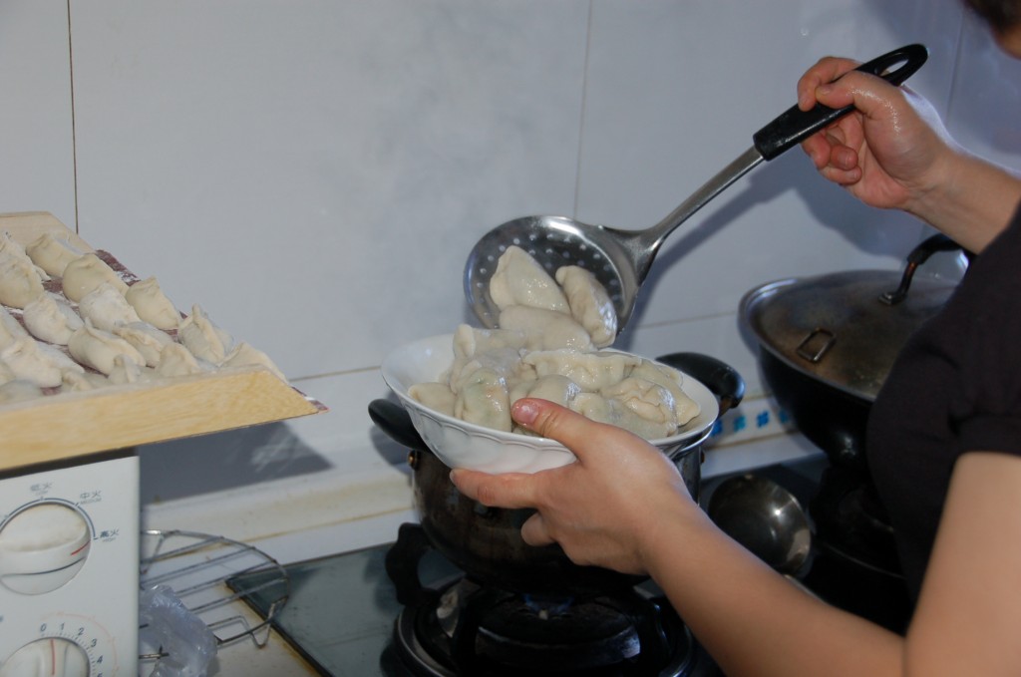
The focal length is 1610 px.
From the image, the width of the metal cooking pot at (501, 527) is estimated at 23.1 cm.
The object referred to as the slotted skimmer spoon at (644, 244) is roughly 39.1 cm long.
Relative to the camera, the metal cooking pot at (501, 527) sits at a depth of 107.4 cm.
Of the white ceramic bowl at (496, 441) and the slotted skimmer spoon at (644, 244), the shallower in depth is the white ceramic bowl.
